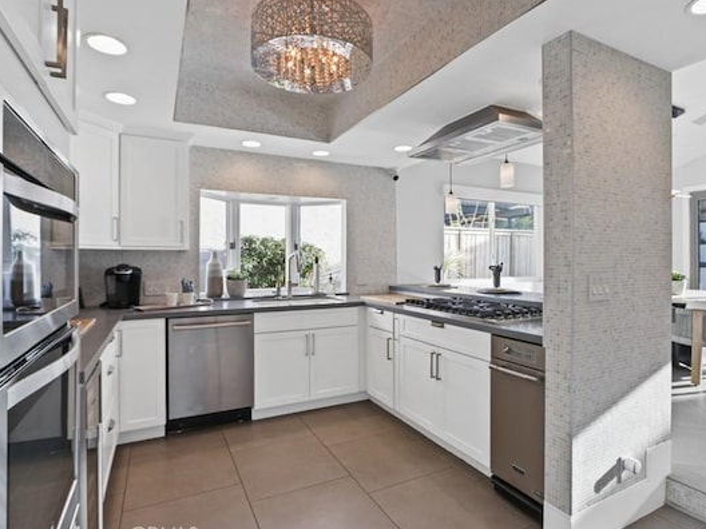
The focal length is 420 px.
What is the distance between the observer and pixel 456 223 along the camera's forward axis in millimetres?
4813

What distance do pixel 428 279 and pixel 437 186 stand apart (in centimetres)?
104

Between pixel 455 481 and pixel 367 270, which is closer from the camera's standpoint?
pixel 455 481

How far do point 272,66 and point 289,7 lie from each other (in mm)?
298

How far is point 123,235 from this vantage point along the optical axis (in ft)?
10.2

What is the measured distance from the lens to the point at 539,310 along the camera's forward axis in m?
2.77

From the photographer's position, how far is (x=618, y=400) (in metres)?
1.98

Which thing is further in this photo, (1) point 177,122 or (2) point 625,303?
(1) point 177,122

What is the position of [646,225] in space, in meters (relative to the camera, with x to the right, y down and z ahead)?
(1.47, -0.20, 2.07)

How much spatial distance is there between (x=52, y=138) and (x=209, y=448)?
2.32 metres

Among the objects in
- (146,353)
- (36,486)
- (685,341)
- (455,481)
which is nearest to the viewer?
(36,486)

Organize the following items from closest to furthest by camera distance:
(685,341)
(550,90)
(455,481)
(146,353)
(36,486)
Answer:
(36,486) < (550,90) < (455,481) < (146,353) < (685,341)

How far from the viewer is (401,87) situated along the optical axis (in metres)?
2.47

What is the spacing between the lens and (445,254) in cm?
473

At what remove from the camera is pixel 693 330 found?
3.50 meters

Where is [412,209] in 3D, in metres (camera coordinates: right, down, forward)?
(0.64, -0.60, 4.49)

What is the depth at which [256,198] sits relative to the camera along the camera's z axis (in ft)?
12.8

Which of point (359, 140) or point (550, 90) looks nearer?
point (550, 90)

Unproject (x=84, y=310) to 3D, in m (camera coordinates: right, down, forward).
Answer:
(-1.96, 0.34, 3.08)

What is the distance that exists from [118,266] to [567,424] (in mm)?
3100

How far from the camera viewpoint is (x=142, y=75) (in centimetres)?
224

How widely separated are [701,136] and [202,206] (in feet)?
20.5

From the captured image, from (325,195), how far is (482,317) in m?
2.14
